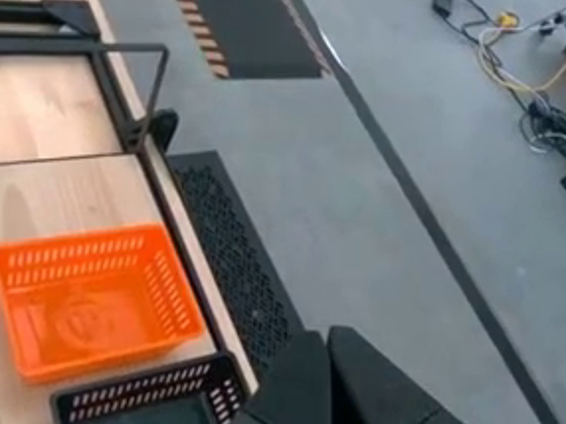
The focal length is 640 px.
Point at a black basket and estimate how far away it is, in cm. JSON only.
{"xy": [141, 423], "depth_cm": 54.0}
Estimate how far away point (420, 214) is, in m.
2.337
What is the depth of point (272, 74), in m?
2.450
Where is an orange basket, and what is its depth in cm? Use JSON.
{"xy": [97, 304], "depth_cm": 57.9}
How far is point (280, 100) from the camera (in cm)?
238.1
